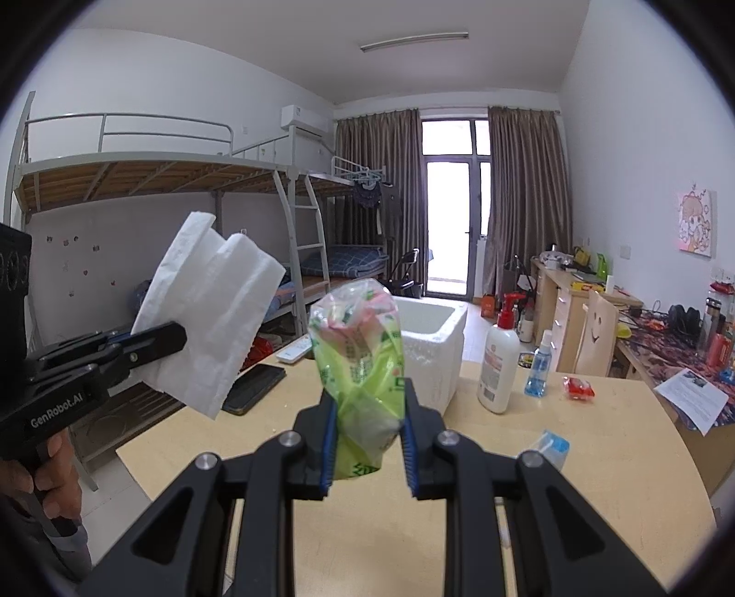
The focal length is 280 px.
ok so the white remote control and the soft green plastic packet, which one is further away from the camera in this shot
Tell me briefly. Probably the white remote control.
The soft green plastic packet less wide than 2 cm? no
